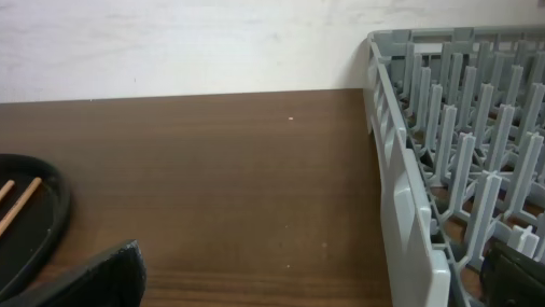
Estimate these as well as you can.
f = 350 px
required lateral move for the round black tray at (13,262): left
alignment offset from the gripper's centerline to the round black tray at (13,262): left by 266 millimetres / down by 166 millimetres
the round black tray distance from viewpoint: 311 millimetres
